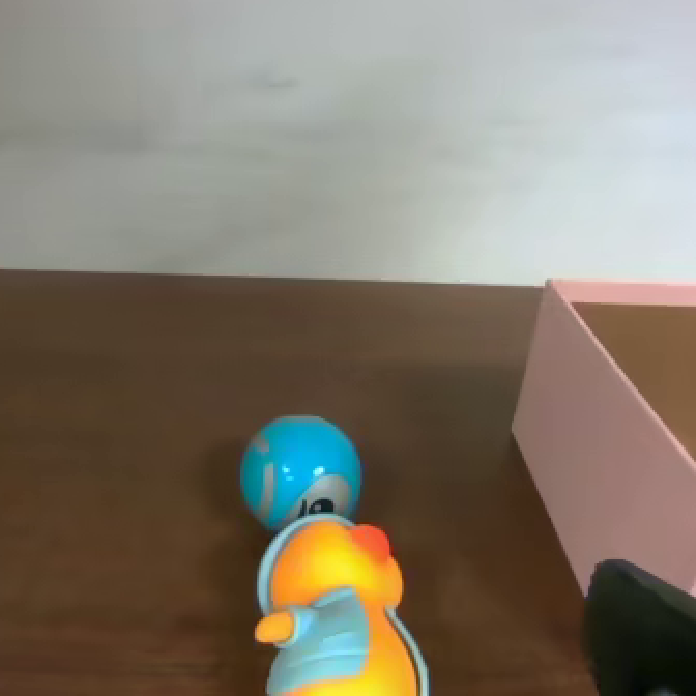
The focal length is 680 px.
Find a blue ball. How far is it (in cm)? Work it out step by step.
Pixel: (299, 462)
Edges: (240, 480), (358, 459)
Size in the image = sqrt((358 - 240)^2 + (480 - 459)^2) = 120 px
Physical size ≈ 5.8 cm
Distance = focal length * physical size / size in the image = 680 * 5.8 / 120 = 32.9 cm
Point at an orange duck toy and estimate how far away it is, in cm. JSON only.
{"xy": [349, 680], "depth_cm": 22.2}
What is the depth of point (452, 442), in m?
0.415
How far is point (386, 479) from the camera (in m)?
0.385
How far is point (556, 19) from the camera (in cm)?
51.5
